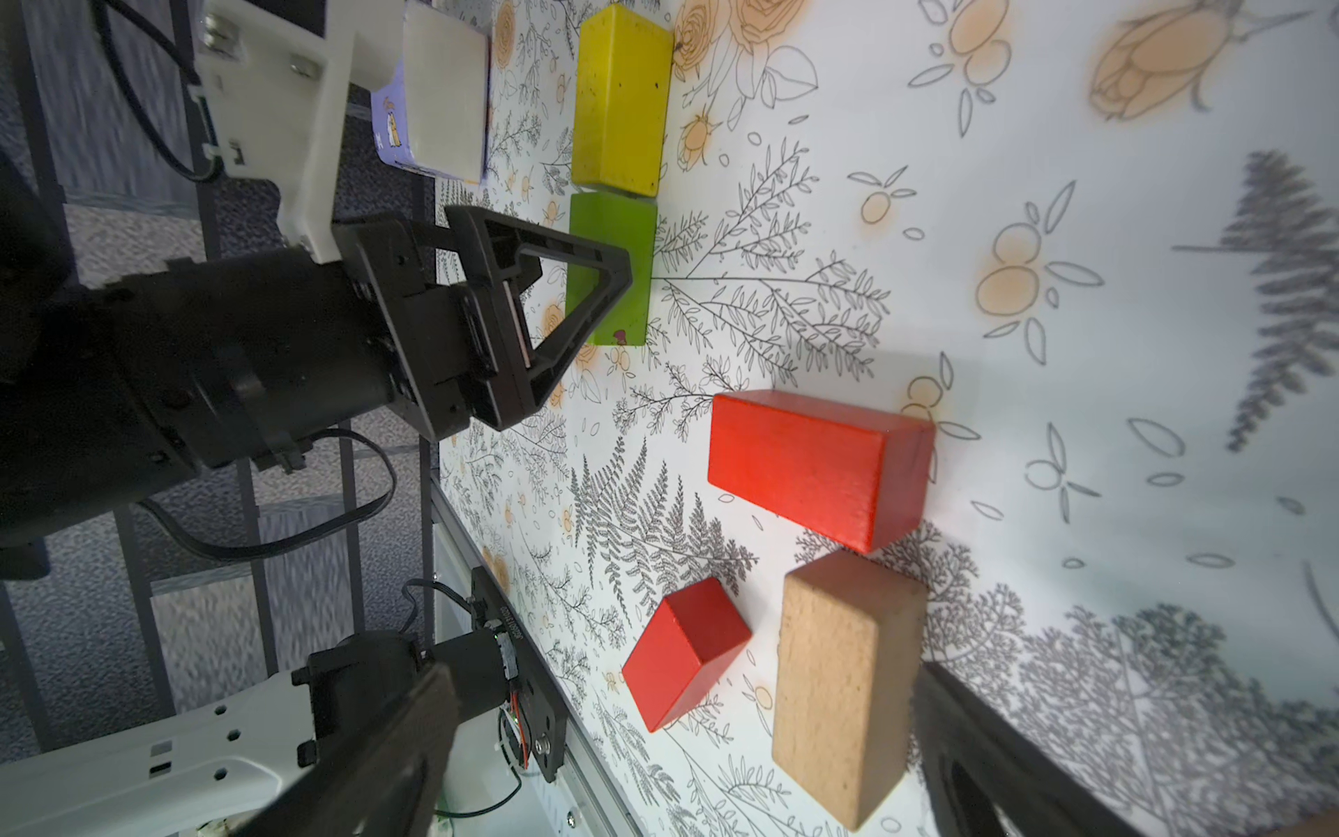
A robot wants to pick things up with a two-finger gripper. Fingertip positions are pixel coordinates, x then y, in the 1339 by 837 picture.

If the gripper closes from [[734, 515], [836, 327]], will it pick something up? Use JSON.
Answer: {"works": true}

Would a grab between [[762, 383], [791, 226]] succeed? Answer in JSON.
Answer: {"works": false, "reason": "finger_hits_object"}

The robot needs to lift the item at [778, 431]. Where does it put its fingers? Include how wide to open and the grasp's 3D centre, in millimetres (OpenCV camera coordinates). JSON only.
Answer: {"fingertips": [[766, 541], [810, 326]], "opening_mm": 72, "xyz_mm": [38, 6, 159]}

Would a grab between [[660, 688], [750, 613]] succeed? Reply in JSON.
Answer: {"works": true}

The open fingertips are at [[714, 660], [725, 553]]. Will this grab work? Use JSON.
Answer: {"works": false, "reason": "finger_hits_object"}

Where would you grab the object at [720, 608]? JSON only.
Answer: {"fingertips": [[673, 587], [732, 703]]}

